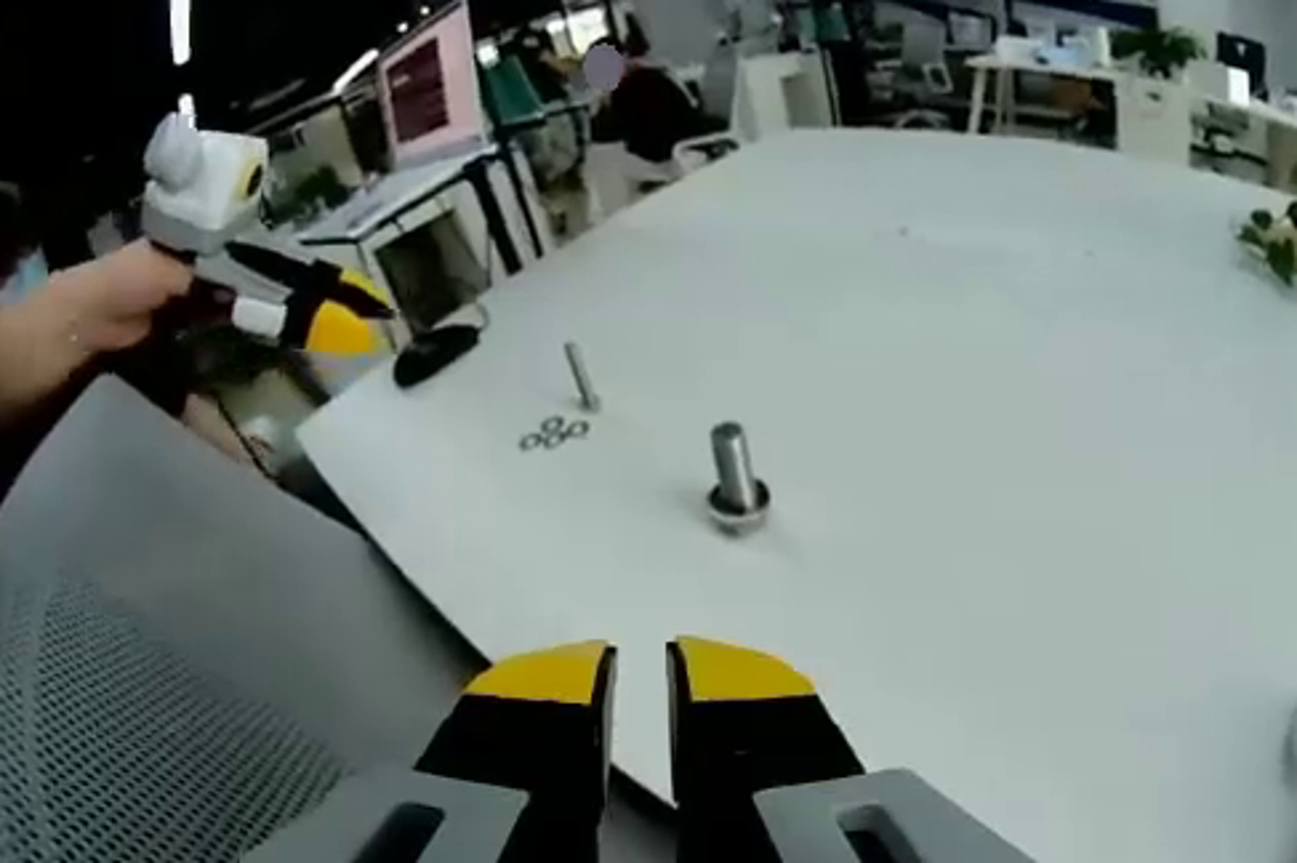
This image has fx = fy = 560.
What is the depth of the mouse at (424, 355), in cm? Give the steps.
Physical size: about 10.7 cm
Edges: (394, 376), (470, 326)
Apparent size = sqrt((470 - 394)^2 + (376 - 326)^2) = 91 px
Distance = focal length * physical size / apparent size = 560 * 10.7 / 91 = 65.8 cm
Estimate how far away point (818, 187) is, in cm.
79.0
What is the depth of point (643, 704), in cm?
24.4
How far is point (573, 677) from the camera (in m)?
0.093
